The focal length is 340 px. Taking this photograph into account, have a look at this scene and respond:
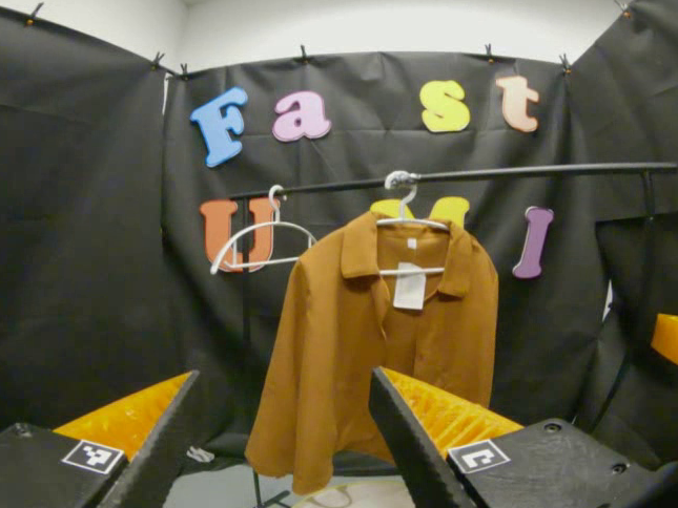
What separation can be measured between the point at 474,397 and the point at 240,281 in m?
0.917

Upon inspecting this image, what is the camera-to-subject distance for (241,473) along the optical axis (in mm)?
1050

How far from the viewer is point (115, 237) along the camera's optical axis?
36.80 inches

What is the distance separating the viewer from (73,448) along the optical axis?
0.060 meters

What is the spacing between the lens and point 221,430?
1244 mm

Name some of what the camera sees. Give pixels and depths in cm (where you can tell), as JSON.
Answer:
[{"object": "brown shirt", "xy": [378, 339], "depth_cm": 55.9}, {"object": "rail", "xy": [461, 175], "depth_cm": 47.7}, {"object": "empty hanger", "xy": [262, 241]}]

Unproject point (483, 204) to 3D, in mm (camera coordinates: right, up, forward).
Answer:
(462, 169, 992)

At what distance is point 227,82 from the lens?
1.114m

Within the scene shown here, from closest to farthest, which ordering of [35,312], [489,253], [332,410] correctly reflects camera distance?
1. [332,410]
2. [35,312]
3. [489,253]

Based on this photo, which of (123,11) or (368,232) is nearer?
(368,232)

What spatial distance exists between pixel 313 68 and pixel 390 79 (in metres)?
0.303

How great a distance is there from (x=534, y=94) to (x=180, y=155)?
1.381 m

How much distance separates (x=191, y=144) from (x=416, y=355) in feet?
3.723

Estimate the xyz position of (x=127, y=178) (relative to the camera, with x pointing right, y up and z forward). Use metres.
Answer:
(-0.726, 0.289, 0.970)

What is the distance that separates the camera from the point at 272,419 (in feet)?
1.626

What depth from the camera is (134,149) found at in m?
0.984

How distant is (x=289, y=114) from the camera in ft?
3.648

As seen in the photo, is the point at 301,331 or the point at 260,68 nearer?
the point at 301,331
